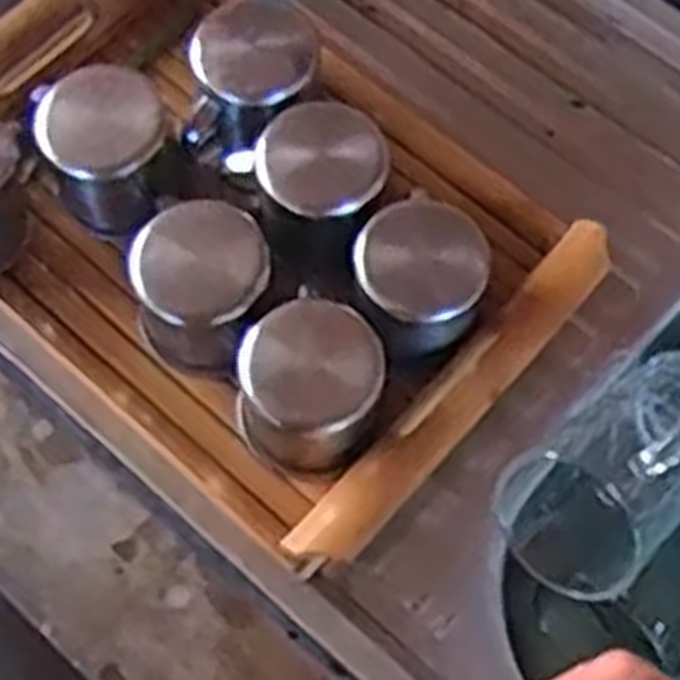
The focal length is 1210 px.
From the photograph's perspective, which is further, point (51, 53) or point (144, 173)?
point (51, 53)

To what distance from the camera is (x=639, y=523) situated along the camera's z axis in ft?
1.795

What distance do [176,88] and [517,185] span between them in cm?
20.0

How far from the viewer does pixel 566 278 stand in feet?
1.958

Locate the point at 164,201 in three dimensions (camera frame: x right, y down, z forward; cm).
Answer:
(-8.6, -6.8, 59.6)

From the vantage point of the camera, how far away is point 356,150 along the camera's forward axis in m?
0.584

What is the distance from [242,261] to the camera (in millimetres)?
568

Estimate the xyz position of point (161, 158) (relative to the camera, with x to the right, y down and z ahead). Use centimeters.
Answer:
(-8.8, -8.9, 59.4)

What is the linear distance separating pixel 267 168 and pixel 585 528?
231 millimetres

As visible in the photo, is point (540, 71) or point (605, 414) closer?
point (605, 414)

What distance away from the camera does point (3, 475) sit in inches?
24.25

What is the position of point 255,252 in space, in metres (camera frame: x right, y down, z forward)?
(-0.040, -0.041, 0.572)

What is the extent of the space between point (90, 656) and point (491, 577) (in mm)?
192

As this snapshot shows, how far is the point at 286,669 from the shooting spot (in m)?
0.564

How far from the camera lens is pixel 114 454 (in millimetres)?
607

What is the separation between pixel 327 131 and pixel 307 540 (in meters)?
0.195

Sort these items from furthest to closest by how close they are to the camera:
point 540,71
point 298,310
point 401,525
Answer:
point 540,71
point 401,525
point 298,310

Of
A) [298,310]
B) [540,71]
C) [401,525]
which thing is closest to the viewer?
[298,310]

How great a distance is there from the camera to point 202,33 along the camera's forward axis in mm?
620

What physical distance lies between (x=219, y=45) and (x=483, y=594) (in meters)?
0.302

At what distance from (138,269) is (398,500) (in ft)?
0.538

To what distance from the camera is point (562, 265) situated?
0.600 m

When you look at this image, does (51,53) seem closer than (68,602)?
No
